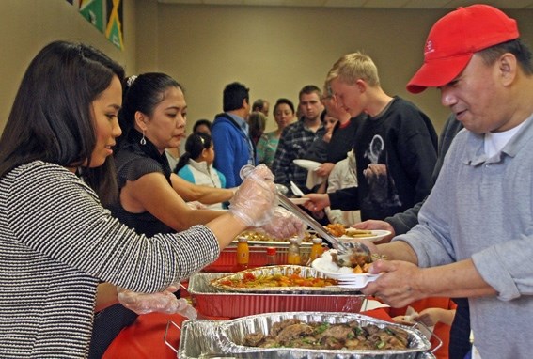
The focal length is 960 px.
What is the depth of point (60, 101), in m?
2.099
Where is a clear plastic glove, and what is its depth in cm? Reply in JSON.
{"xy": [156, 303], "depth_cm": 238.8}
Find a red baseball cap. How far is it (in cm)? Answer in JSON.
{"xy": [460, 43], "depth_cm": 216.6}
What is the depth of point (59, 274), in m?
2.061
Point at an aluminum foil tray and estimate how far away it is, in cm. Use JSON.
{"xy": [264, 301], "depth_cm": 272.2}
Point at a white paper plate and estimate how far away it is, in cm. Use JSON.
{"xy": [342, 273], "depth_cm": 233.2}
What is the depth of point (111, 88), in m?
2.186
